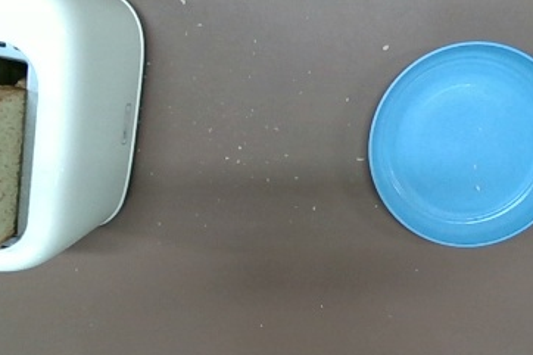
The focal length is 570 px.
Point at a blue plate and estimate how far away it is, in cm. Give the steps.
Position in the image: (473, 133)
Edge pixels: (471, 43), (471, 245)
Size in pixels = 245 - 43 = 202 px
Actual size ~ 19.7 cm
Depth = focal length * actual size / size in pixels = 570 * 19.7 / 202 = 55.6 cm
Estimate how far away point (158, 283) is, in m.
0.598
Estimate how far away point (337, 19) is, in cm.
54.2
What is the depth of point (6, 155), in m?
0.387
